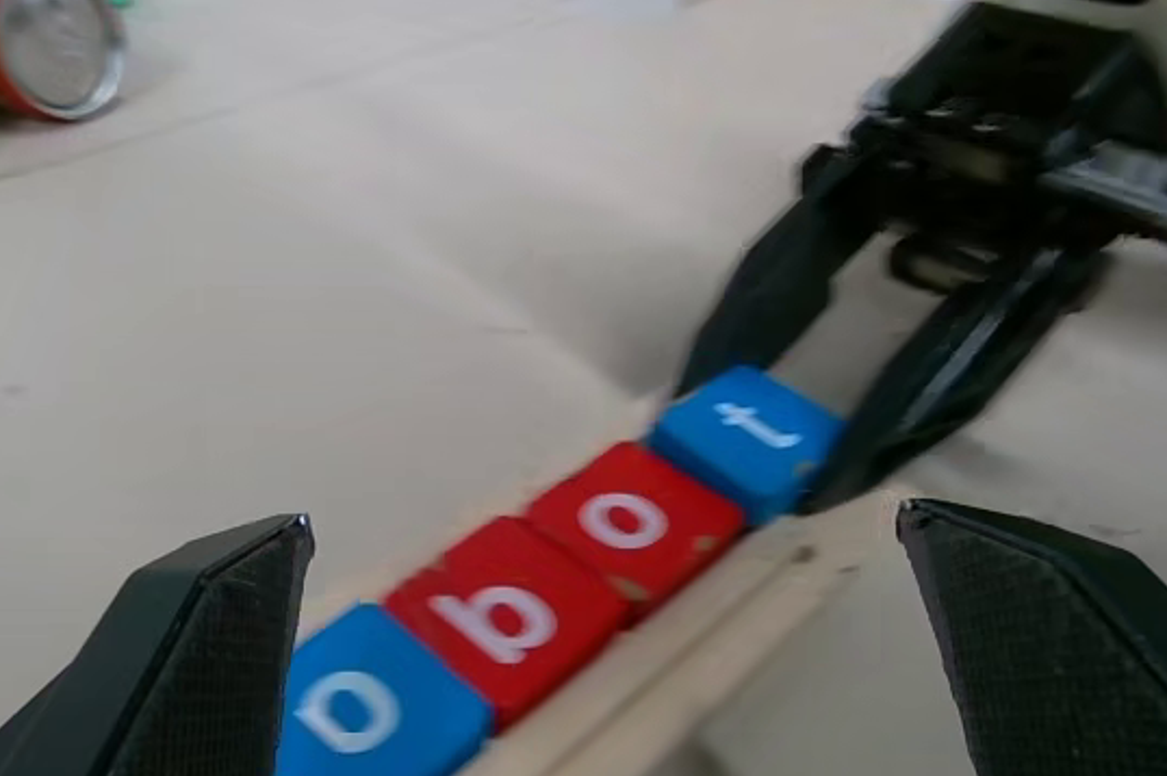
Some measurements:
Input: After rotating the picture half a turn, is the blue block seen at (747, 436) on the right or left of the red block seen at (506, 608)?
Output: left
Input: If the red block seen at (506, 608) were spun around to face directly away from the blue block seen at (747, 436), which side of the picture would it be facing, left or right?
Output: left
